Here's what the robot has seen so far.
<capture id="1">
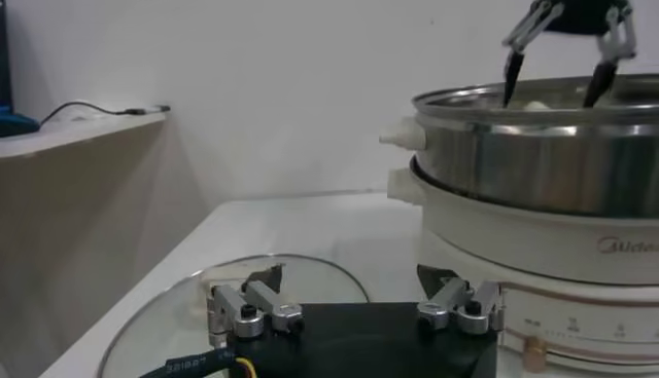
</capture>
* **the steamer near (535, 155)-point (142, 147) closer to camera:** the steamer near (535, 155)
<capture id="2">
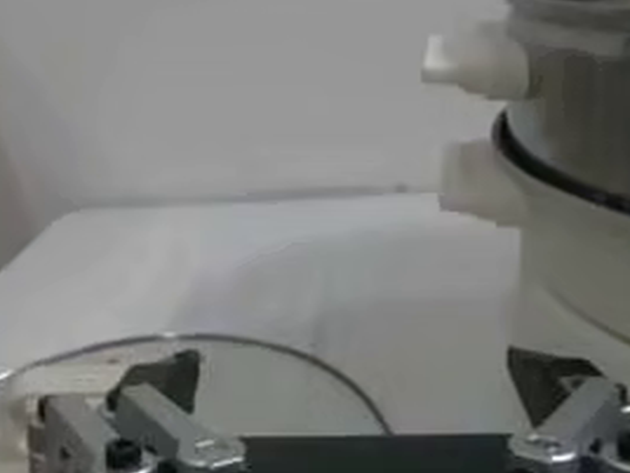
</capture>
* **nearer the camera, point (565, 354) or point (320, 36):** point (565, 354)
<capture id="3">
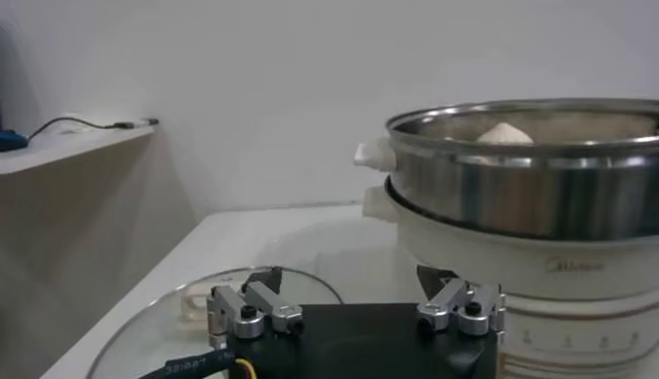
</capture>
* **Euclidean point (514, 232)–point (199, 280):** 18 in
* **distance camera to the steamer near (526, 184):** 10 in
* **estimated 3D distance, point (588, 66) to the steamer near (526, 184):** 22 in
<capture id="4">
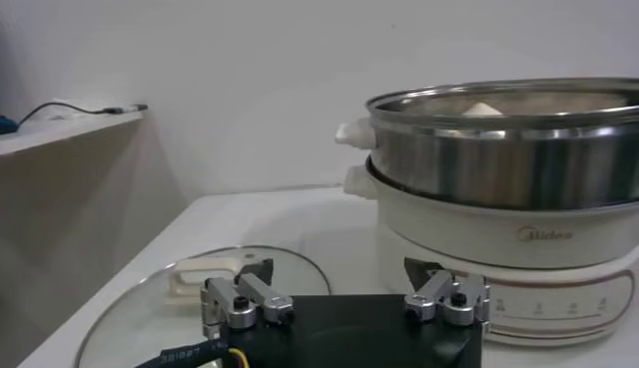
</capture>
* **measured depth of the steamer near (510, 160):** 10 in
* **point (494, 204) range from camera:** 10 in
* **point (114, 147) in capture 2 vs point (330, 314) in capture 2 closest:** point (330, 314) in capture 2
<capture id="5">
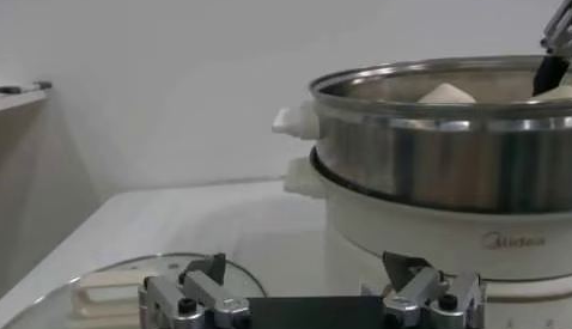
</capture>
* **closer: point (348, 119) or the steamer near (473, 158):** the steamer near (473, 158)
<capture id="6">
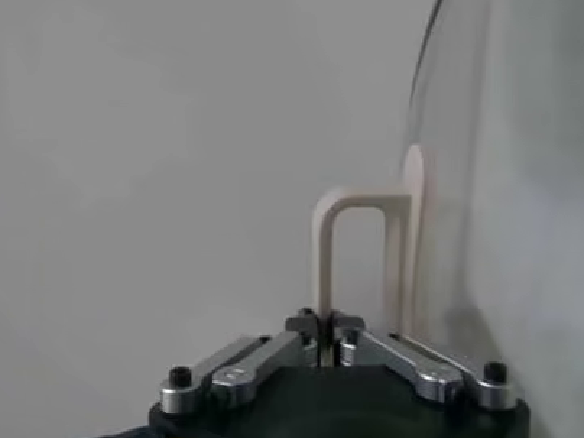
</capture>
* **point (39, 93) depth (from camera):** 19 in
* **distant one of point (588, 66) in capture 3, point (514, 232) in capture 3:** point (588, 66) in capture 3
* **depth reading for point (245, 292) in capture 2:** 23 in
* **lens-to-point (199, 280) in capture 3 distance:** 21 in
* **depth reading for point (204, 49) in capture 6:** 19 in
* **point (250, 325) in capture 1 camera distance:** 6 in
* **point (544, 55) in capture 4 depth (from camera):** 25 in
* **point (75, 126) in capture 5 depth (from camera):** 30 in
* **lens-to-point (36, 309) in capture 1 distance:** 39 in
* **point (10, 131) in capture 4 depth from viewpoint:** 21 in
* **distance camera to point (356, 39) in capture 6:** 18 in
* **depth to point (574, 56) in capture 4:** 25 in
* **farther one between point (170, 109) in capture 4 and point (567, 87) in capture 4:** point (170, 109) in capture 4
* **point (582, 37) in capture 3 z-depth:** 24 in
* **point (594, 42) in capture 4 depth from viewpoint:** 25 in
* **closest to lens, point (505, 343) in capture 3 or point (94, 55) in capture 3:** point (505, 343) in capture 3
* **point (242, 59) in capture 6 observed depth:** 19 in
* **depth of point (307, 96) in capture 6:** 19 in
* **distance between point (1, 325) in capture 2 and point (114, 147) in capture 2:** 10 in
